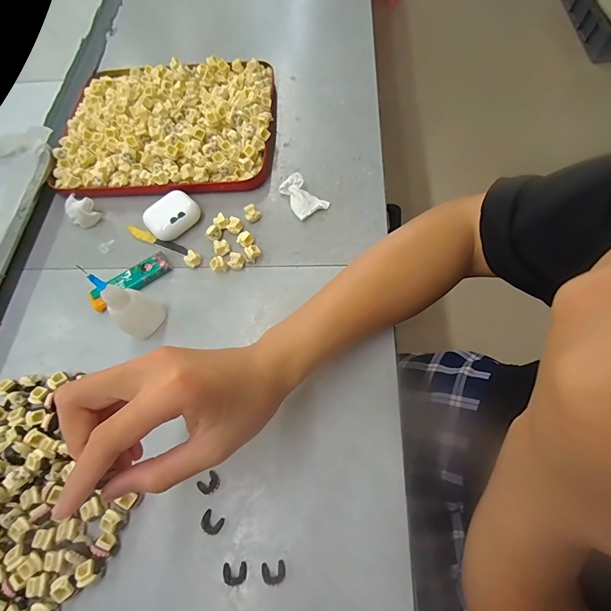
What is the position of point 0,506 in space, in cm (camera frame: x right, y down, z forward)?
(-22.6, 14.9, 25.9)

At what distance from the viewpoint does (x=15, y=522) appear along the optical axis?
0.256 m

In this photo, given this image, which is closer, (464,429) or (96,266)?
(96,266)

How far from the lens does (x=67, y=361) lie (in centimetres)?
31.6

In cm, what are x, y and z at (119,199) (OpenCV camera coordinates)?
(-20.3, -11.6, 38.1)

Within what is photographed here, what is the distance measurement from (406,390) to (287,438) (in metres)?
0.235

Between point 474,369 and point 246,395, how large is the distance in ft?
1.204

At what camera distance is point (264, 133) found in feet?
1.250

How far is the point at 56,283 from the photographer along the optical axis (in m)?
0.355

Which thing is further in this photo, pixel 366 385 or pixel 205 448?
pixel 366 385

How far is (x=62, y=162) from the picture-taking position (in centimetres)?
39.2

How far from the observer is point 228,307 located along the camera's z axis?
1.085 feet

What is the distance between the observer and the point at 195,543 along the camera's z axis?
0.825ft

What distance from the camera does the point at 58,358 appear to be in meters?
0.319

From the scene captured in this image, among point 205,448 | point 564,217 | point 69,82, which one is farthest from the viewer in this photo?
point 69,82

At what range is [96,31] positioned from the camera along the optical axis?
523mm

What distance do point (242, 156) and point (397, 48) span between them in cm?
173.0

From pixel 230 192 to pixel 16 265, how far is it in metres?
0.232

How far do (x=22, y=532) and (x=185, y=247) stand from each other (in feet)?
0.859

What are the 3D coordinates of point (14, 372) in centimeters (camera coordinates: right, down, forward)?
(-26.4, 6.1, 31.7)

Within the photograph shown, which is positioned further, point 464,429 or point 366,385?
point 464,429

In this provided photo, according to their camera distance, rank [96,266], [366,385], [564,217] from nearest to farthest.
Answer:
[564,217] < [366,385] < [96,266]

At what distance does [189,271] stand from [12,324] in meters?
0.180
